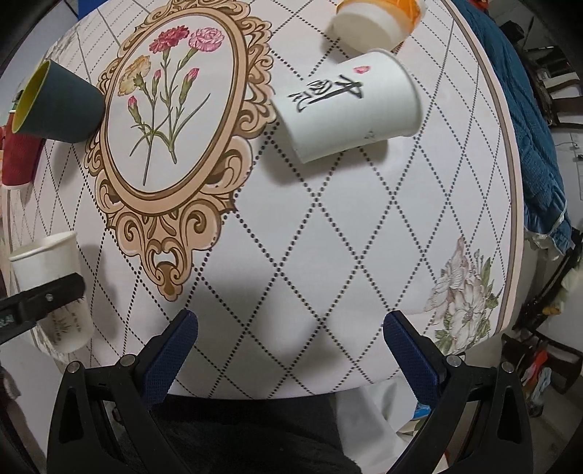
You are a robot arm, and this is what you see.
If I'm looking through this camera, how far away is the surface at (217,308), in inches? 7.3 in or so.
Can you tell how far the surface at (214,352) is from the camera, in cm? Looks like 19.3 cm.
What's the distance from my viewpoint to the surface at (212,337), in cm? The depth is 19.1 cm.
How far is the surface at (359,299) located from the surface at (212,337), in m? It comes to 0.140 m.
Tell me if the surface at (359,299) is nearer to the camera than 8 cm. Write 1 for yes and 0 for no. 0
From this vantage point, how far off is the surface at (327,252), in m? The depth is 0.182 m.
